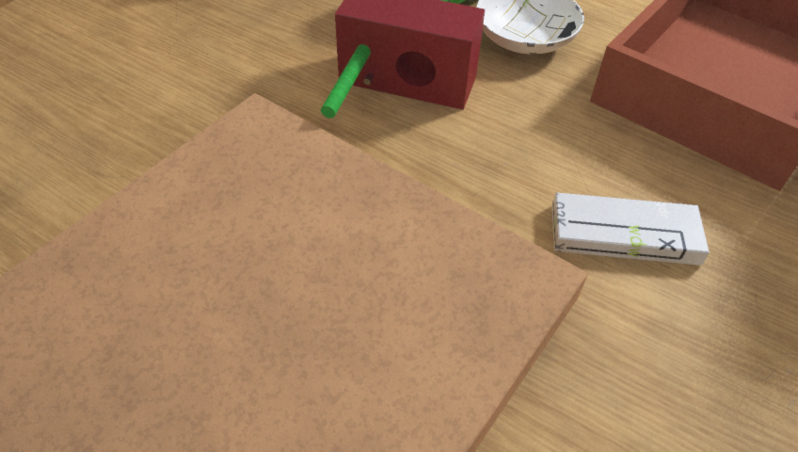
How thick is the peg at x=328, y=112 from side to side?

0.4 inches

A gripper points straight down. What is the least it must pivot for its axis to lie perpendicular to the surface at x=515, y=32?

0°

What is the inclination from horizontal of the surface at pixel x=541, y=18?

31°

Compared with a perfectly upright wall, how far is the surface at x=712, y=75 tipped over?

90°

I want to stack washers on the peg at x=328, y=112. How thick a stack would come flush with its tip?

2.7 inches

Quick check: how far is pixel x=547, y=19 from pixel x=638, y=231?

9.0 inches

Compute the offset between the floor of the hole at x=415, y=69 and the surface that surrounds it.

0.7 inches

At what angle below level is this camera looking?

50°

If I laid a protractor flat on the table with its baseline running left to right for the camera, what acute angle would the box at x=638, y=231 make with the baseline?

6°

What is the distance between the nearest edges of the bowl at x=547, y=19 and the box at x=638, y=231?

5.4 inches

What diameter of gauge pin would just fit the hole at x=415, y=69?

1.1 inches

